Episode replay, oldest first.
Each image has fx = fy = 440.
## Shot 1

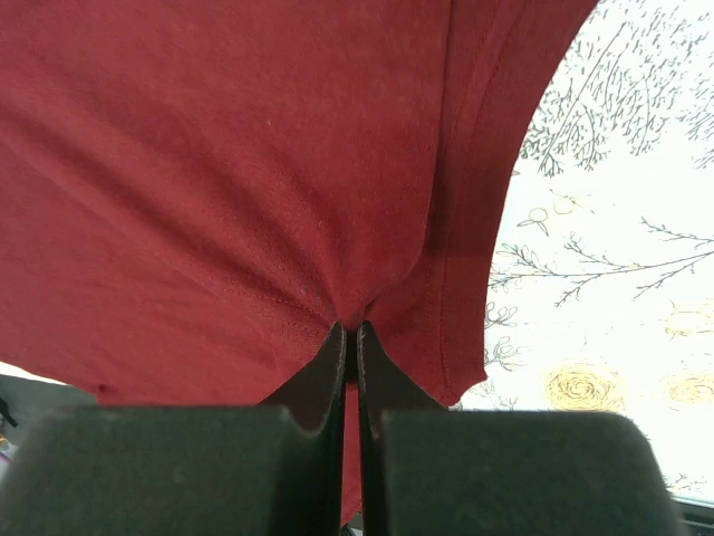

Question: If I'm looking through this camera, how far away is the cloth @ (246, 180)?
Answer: Roughly 178 mm from the viewpoint.

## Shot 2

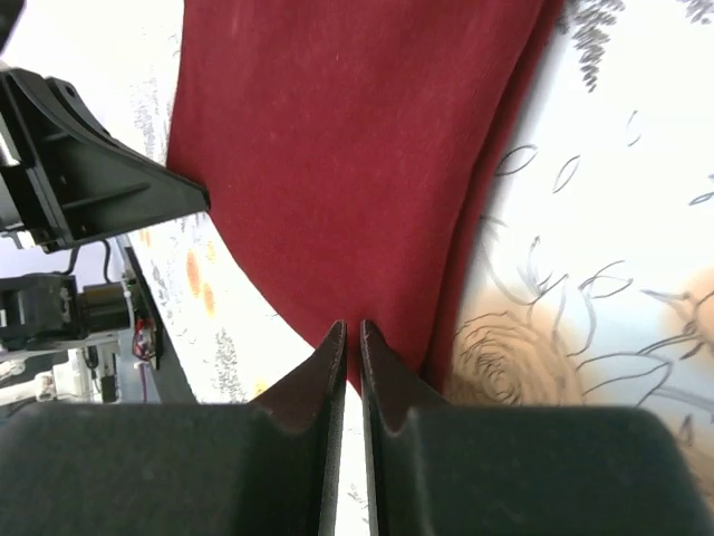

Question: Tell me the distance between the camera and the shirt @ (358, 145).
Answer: 150 mm.

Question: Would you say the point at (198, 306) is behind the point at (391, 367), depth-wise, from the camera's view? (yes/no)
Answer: Yes.

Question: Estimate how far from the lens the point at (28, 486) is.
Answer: That's 30 mm.

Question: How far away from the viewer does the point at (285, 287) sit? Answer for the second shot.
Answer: The point at (285, 287) sits about 209 mm away.

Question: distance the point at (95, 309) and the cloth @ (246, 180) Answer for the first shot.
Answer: Estimated: 163 mm.

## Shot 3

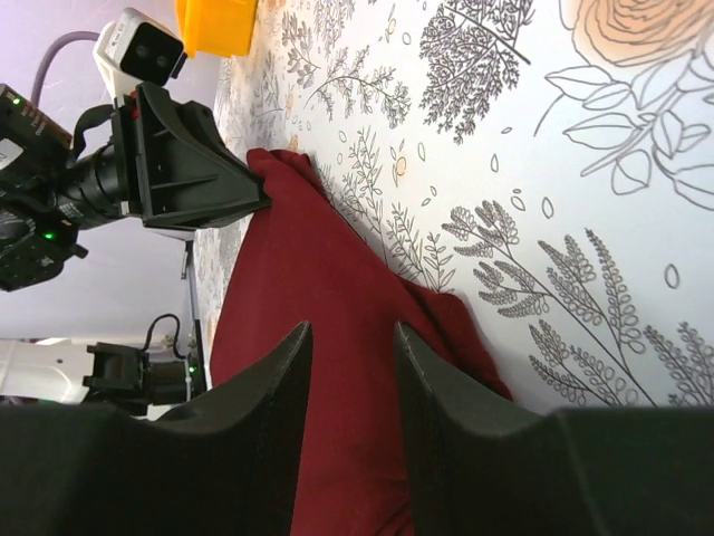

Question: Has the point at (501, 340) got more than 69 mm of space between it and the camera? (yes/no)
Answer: Yes.

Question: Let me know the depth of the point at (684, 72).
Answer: It's about 86 mm away.

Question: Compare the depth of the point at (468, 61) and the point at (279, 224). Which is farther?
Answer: Probably the point at (279, 224).

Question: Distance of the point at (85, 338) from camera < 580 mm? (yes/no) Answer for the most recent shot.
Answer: No.

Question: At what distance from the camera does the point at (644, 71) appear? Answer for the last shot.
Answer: Depth: 93 mm.

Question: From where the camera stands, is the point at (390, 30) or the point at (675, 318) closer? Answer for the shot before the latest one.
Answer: Should be the point at (675, 318).

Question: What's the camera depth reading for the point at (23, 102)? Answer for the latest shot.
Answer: Around 304 mm.

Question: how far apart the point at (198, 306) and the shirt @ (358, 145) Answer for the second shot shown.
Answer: Around 239 mm.

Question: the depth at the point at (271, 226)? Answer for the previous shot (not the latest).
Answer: That's 214 mm.

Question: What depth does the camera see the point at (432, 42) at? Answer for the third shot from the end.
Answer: 132 mm or so.

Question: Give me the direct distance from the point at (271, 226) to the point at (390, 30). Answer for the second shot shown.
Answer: I get 111 mm.

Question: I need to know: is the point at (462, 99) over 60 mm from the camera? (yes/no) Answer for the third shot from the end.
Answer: Yes.

